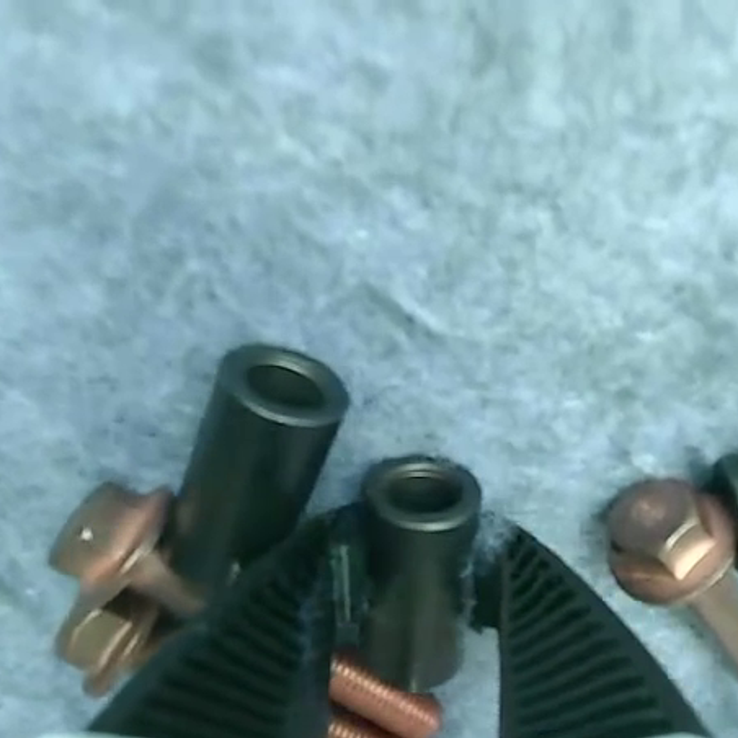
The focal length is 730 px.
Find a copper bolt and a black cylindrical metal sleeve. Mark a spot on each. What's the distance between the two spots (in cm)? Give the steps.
Copper bolt: at (670, 529), depth ~ 10.7 cm
Black cylindrical metal sleeve: at (420, 498), depth ~ 11.2 cm
Difference across the image ~ 3.6 cm
Depth difference = 11.2 - 10.7 = 0.5 cm
Straight-line distance = sqrt(difference across the image**2 + depth difference**2) = sqrt(3.6**2 + 0.5**2) = 3.6 cm
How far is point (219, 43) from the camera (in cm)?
8.6
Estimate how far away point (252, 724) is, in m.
0.083
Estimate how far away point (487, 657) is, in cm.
13.8
